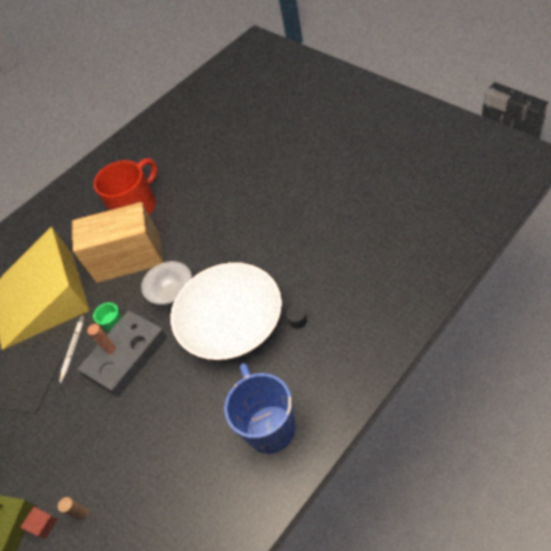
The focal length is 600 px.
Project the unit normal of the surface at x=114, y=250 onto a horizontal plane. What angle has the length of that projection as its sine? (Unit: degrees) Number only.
90
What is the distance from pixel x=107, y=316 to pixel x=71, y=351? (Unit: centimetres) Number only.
7.7
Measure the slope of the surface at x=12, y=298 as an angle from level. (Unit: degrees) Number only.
27
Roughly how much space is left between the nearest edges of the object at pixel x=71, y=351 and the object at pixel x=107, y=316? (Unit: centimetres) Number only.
3.2
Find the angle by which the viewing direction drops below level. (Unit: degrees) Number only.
54
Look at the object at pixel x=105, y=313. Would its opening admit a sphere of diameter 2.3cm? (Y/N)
Y
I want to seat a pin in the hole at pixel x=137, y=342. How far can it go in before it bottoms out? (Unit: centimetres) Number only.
1.8
